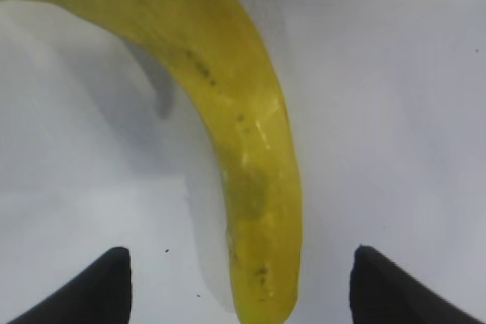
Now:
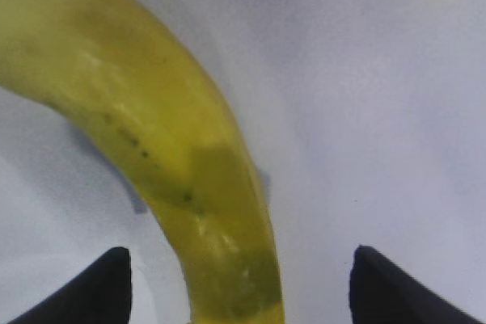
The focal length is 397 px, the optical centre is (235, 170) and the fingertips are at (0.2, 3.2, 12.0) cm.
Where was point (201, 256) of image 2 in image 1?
[242, 165]
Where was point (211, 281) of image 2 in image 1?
[249, 189]
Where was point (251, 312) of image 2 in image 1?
[278, 215]
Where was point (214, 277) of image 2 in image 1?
[252, 185]
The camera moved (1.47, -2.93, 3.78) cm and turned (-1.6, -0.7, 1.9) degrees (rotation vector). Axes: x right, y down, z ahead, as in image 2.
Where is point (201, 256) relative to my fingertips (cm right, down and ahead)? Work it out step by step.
In image 1: (242, 165)
Lens distortion: small
Without the rotation = (242, 165) rotated by (1.6, 0.7, -1.9) degrees = (247, 154)
Parallax in y = 154 - 256 = -102 px
Pixels from centre = 154 - 170 = -16 px
Depth = (focal length × move down - pixels from centre × move ahead) / parallax = (397 × (-2.93) - (-16) × 3.78) / (-102) = (-1163.21 - (-60.48)) / (-102) = -1102.73 / (-102) = 10.8 cm
Right of the camera = (x - centre x) × depth / focal length = (201 - 235) × 10.8 / 397 = -0.9 cm
Down from the camera = (y - centre y) × depth / focal length = (256 - 170) × 10.8 / 397 = 2.3 cm
From the fingertips = (right, down, depth) - fingertips = (-0.9, 2.3, 10.8) - (0.2, 3.2, 12.0) = (-1.1, -0.9, -1.2) cm
Would closing now pinch that exact spot? maybe
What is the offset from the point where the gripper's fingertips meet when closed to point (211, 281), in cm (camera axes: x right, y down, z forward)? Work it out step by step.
In image 1: (249, 189)
Lens distortion: small
Without the rotation = (249, 189) rotated by (1.6, 0.7, -1.9) degrees = (254, 177)
Parallax in y = 177 - 281 = -104 px
Pixels from centre = 177 - 170 = 7 px
Depth = (focal length × move down - pixels from centre × move ahead) / parallax = (397 × (-2.93) - 7 × 3.78) / (-104) = (-1163.21 - 26.46) / (-104) = -1189.67 / (-104) = 11.4 cm
Right of the camera = (x - centre x) × depth / focal length = (211 - 235) × 11.4 / 397 = -0.7 cm
Down from the camera = (y - centre y) × depth / focal length = (281 - 170) × 11.4 / 397 = 3.2 cm
From the fingertips = (right, down, depth) - fingertips = (-0.7, 3.2, 11.4) - (0.2, 3.2, 12.0) = (-0.9, 0.0, -0.6) cm
Would closing now pinch that exact spot? yes
